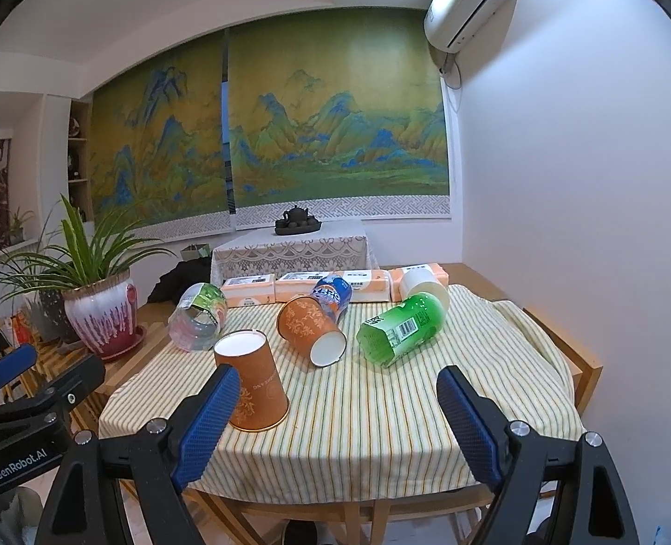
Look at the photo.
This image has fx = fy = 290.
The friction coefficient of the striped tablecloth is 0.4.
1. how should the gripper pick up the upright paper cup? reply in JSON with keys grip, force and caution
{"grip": "close on the sides around mid-height", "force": "light", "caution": "keep it upright in case it holds liquid, and don't crush the wall"}
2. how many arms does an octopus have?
Eight arms
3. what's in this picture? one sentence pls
Two black robot grippers face a table with a striped cloth holding paper cups, plastic containers, a blue can and some orange and white packs, with a potted plant to the left and landscape-painted blinds behind.
4. By how much does the camera's distance to the blue can at (332, 294) exceed its distance to the green plastic bottle at (401, 330)? Answer in centimetres. Tell me briefly.
by 11.3 cm
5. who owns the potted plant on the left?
Can't tell from the photo who owns it.
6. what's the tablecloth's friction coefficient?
0.4
